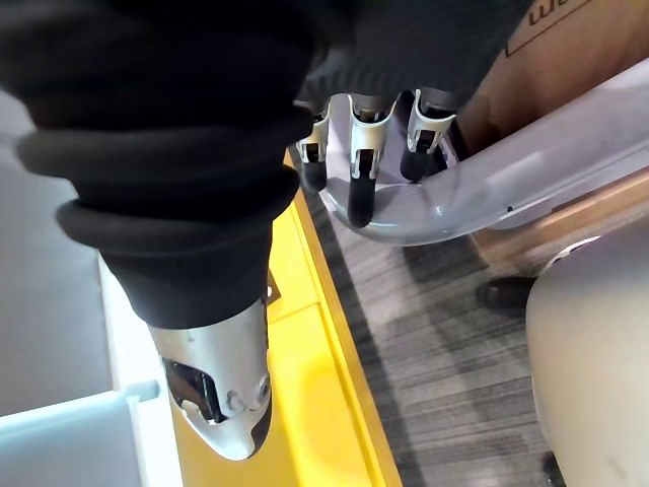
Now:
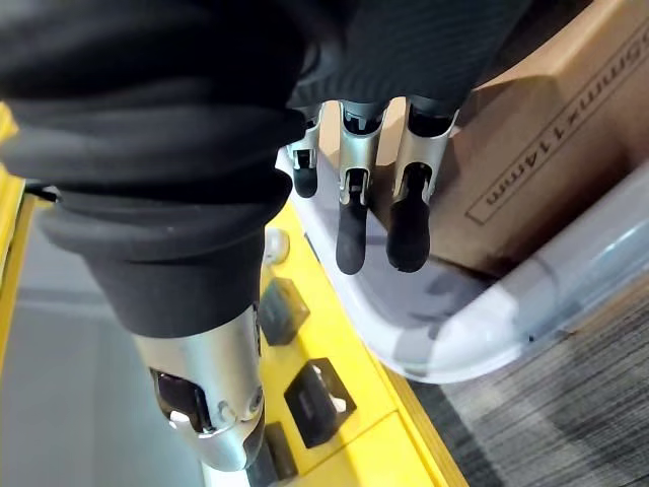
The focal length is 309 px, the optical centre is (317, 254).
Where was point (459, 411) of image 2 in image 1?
[367, 316]
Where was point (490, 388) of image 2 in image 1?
[398, 302]
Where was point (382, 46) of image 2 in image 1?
on the gripper
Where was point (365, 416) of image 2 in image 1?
[287, 305]
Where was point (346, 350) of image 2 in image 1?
[283, 244]
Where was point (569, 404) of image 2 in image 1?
[456, 323]
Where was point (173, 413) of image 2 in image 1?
on the gripper
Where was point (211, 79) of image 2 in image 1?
on the gripper
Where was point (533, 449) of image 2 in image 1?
[416, 353]
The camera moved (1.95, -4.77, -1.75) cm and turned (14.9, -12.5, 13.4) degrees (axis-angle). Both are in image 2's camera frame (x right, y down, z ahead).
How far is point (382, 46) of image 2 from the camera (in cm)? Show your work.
Same point in image 1: it moves with the camera, so can't triangulate
Depth ≈ 5.8 cm
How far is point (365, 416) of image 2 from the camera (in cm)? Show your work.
Same point in image 1: (287, 305)
Lens distortion: small
With the camera's turn undone = (287, 305) rotated by (-14.9, 12.5, -13.4) degrees = (379, 392)
Shift in y = 392 - 416 = -24 px
Pixels from centre = 392 - 254 = 138 px
Depth = (focal length * move down - pixels from centre * move ahead) / shift = (309 * (-4.77) - 138 * (-1.75)) / (-24) = (-1473.93 - (-241.5)) / (-24) = -1232.43 / (-24) = 51.4 cm
